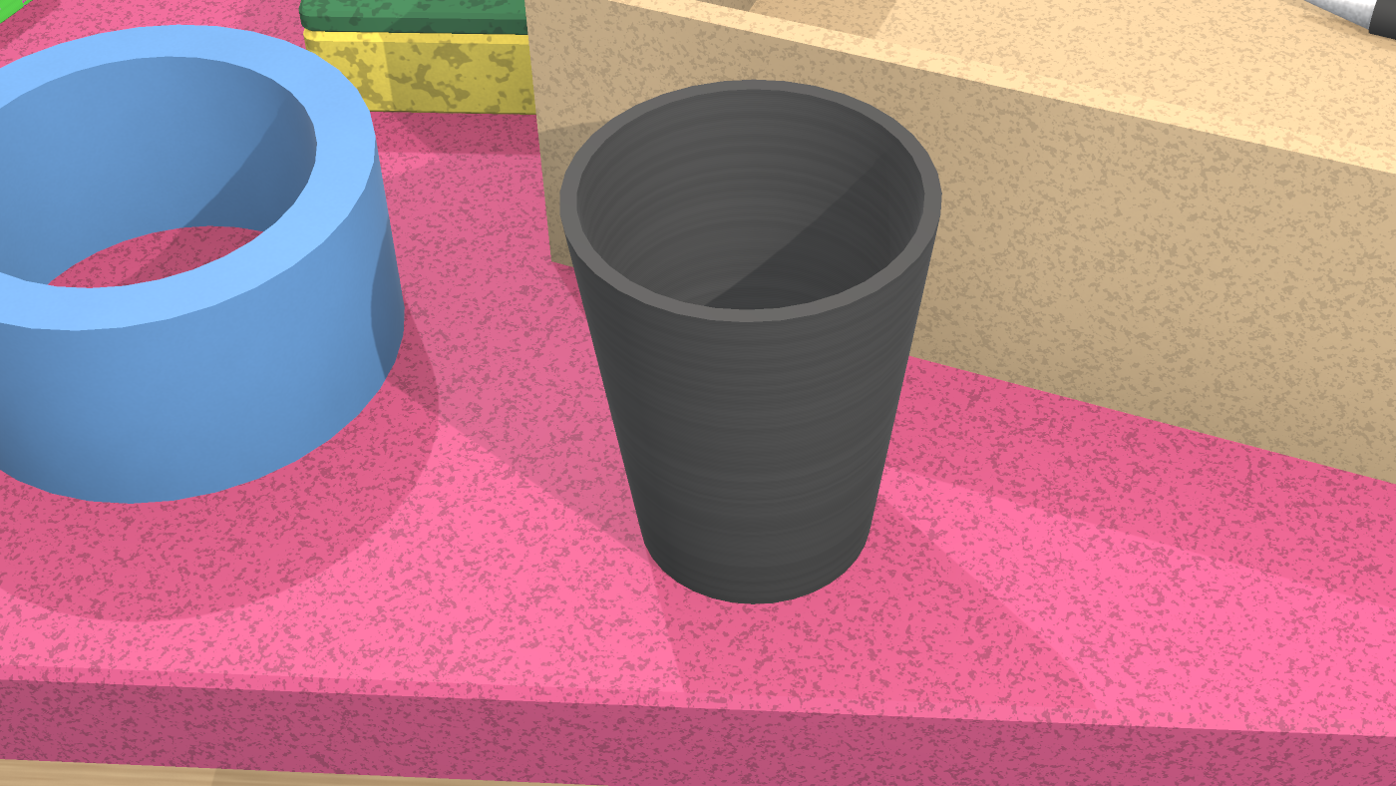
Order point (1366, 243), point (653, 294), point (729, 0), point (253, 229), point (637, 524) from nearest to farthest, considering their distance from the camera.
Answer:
point (653, 294) < point (1366, 243) < point (637, 524) < point (253, 229) < point (729, 0)

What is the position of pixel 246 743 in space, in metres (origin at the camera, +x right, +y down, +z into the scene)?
(-0.088, 0.068, 0.413)

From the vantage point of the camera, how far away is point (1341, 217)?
38.9 cm

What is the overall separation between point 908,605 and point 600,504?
6.6cm

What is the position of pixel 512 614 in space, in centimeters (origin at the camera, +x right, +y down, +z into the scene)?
(-3.6, 4.3, 40.9)

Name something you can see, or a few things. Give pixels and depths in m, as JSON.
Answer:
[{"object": "cup", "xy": [752, 390], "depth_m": 0.358}]

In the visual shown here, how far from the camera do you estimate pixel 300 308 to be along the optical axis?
418 mm

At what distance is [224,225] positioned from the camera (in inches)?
19.49

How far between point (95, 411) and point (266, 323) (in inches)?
1.49

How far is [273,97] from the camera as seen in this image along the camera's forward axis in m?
0.459

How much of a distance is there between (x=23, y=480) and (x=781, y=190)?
0.169 meters

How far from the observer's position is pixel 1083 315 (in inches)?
16.93

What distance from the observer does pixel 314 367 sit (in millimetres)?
430

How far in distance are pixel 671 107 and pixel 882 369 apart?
0.063m

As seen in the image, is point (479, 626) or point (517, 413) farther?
point (517, 413)

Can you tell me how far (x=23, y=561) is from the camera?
423mm

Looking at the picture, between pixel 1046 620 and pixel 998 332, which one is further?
pixel 998 332

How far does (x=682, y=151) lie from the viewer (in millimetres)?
394
